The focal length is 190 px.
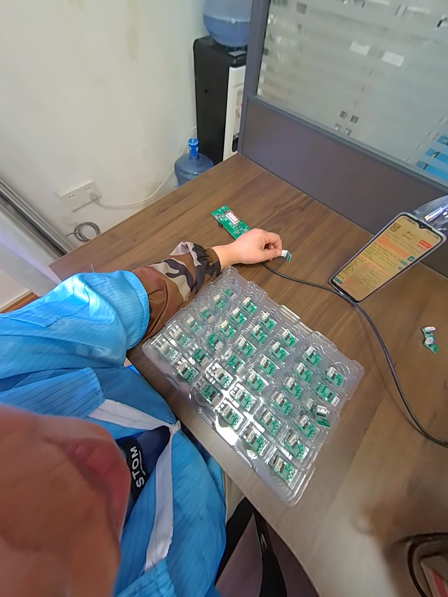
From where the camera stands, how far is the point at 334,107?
1.051 metres

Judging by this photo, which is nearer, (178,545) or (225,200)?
(178,545)

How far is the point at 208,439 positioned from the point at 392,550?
0.901ft

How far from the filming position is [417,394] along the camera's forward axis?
0.331 metres

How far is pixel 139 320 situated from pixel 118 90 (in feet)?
3.880

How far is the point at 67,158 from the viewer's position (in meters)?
1.016

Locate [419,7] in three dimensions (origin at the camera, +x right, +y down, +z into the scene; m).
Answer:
(0.757, -1.129, 0.741)

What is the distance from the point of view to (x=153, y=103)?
96.1cm

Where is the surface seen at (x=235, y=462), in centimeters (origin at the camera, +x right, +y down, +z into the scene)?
(1.7, 23.9, 27.9)

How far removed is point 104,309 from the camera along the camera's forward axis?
243mm

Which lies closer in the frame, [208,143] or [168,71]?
[168,71]

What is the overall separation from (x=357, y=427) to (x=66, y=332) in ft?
1.425

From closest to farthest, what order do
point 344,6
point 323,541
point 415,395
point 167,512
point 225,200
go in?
point 167,512
point 323,541
point 415,395
point 225,200
point 344,6

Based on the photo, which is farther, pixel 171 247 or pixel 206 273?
pixel 171 247

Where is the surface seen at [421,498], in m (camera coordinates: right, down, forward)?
(0.275, 0.279, 0.266)

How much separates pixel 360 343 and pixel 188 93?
1376 millimetres

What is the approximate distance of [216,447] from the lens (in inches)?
11.14

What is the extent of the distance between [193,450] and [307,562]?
19.6 centimetres

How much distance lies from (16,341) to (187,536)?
9.64 inches

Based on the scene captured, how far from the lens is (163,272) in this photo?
0.322m

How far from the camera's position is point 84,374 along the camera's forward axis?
174 millimetres

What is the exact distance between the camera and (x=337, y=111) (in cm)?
105.6

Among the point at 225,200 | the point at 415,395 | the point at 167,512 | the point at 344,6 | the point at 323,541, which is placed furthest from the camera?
the point at 344,6
